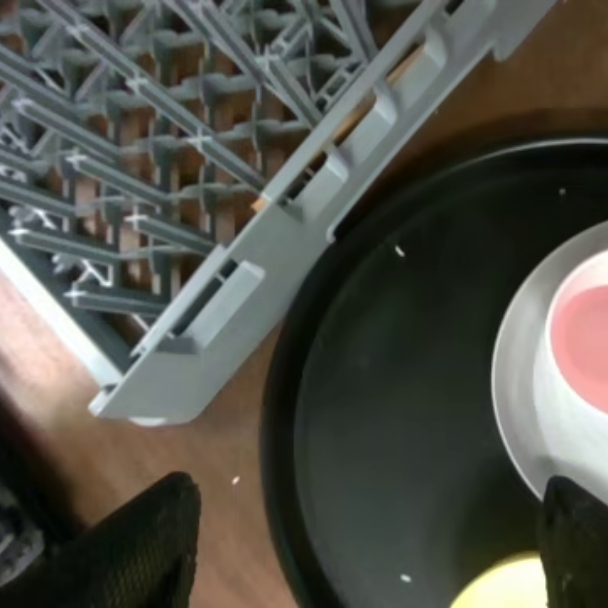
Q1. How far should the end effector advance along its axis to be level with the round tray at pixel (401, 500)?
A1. 7.1 in

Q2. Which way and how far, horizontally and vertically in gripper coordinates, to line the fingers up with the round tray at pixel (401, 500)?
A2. right: 0.8 in, down: 6.9 in

